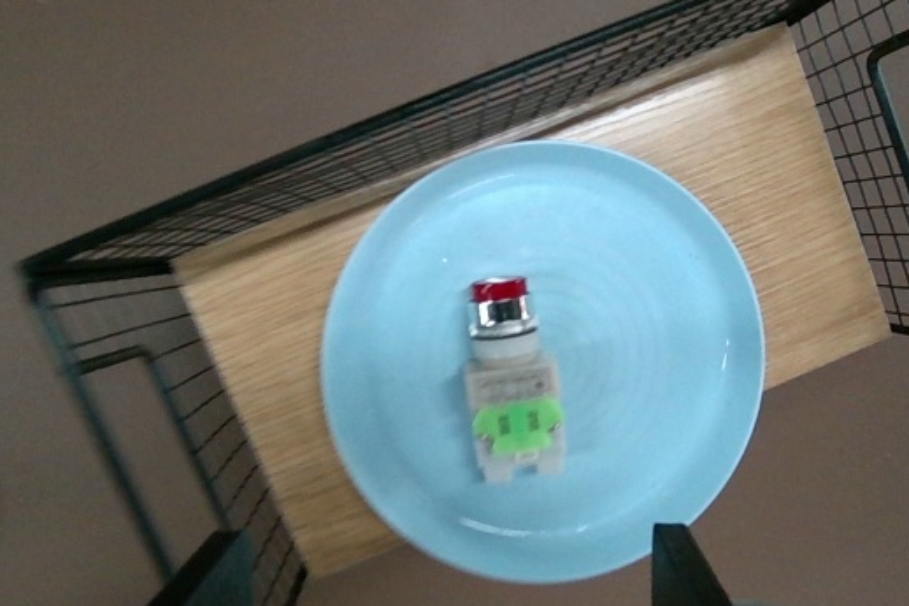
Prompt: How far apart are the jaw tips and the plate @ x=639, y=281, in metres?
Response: about 0.152m

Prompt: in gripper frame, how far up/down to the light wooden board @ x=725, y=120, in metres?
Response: 0.121m up

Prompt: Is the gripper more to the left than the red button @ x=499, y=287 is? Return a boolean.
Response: true

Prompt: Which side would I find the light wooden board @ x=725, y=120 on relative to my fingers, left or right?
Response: right

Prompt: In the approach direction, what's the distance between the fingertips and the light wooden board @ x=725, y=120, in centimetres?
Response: about 13.6cm

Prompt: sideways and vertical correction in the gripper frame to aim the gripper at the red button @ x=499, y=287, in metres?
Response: 0.010m right; 0.051m up

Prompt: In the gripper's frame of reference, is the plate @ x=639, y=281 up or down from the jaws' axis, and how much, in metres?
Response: 0.053m up

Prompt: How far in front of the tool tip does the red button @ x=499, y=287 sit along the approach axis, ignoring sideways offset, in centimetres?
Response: about 11.8cm

